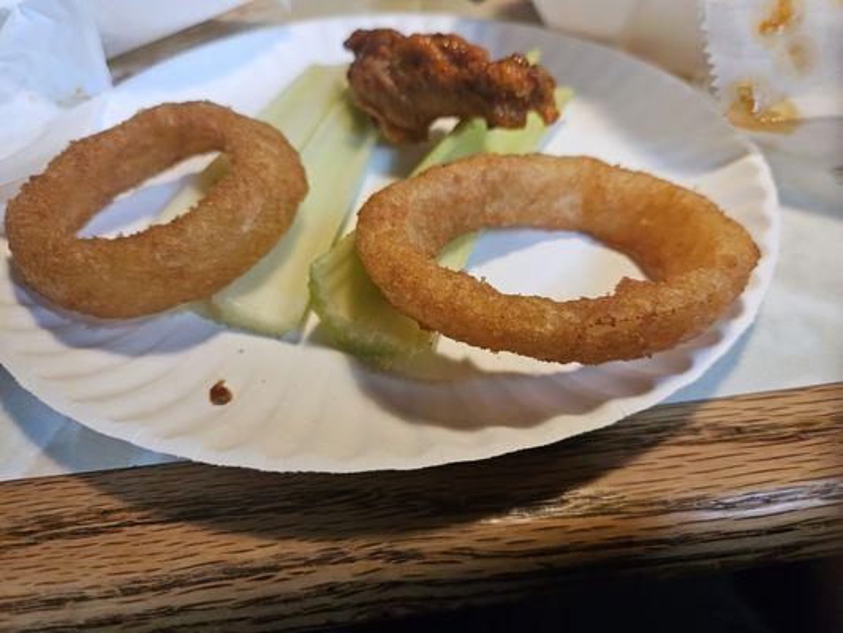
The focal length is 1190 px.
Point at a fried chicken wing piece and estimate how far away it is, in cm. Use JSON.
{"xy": [442, 83], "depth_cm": 35.5}
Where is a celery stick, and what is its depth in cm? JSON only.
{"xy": [358, 290], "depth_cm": 30.8}
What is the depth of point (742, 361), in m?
0.302
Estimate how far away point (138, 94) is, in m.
0.383
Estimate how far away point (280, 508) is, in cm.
27.3
